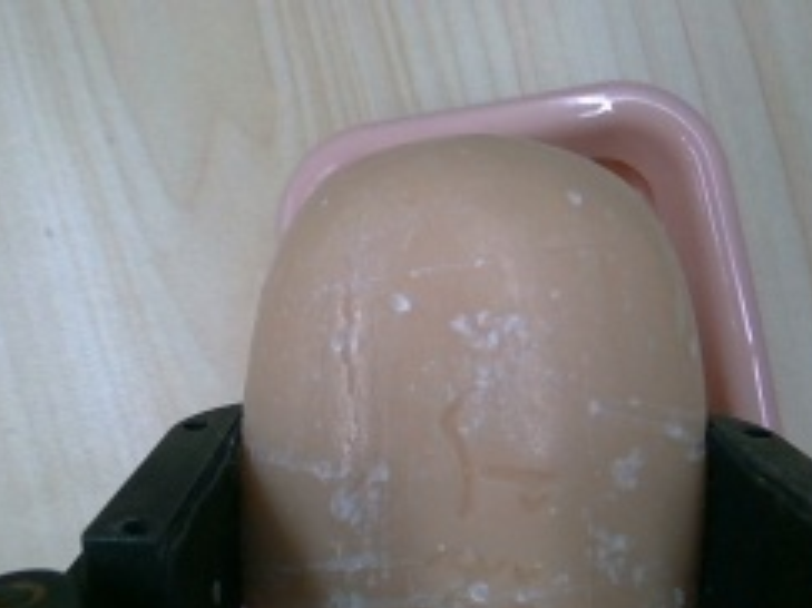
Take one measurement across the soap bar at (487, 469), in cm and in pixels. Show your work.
True size ≈ 5.3 cm
Endpoints: (245, 469), (703, 469)
Size in pixels = 703 - 245 = 458 px
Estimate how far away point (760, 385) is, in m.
0.135
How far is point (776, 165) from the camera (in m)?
0.167
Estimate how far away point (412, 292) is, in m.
0.076
